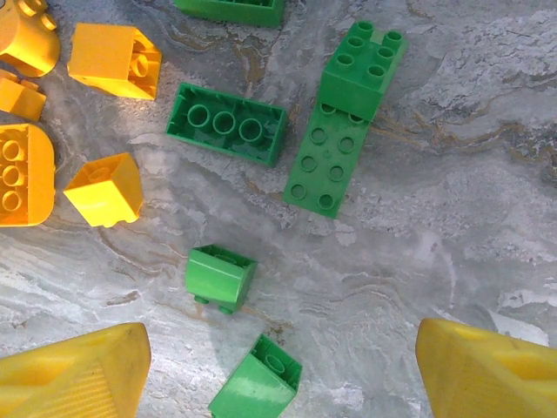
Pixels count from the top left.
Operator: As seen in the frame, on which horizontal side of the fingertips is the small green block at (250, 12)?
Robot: left
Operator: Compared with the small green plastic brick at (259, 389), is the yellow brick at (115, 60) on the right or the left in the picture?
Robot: left
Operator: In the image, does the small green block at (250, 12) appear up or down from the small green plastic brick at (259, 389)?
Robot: up
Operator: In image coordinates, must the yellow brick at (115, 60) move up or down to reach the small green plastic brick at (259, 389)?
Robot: down
